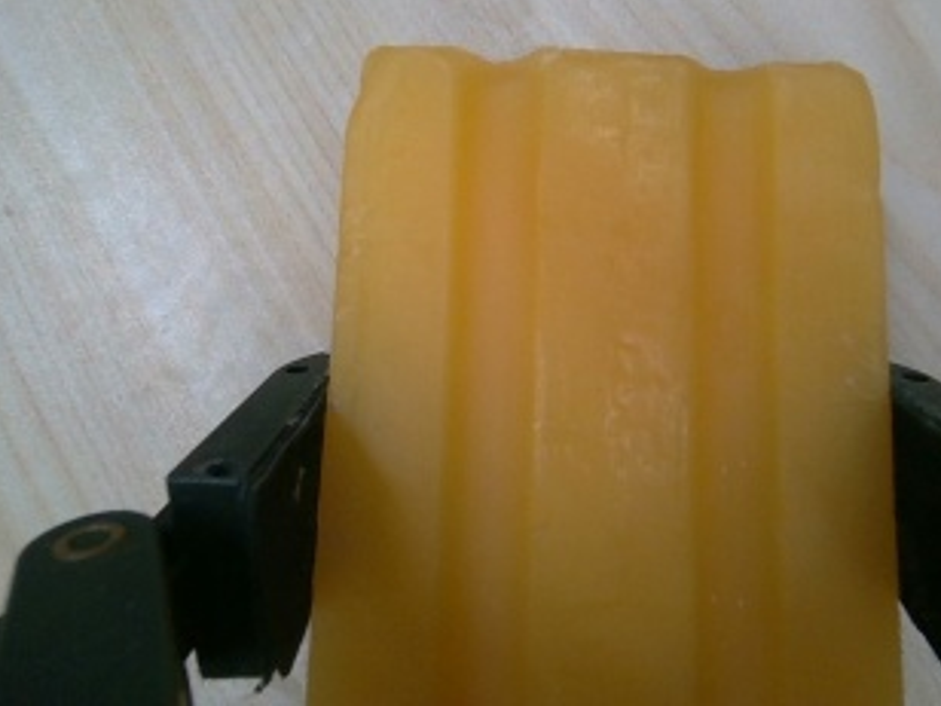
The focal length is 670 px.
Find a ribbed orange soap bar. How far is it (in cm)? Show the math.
Position in the image: (606, 472)
Edge pixels: (334, 377), (887, 377)
Apparent size = 887 - 334 = 553 px
True size ≈ 6.7 cm
Distance from the camera = focal length · true size / apparent size = 670 · 6.7 / 553 = 8.1 cm
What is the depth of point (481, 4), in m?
0.123
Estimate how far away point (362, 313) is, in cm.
8.1
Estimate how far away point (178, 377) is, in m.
0.113
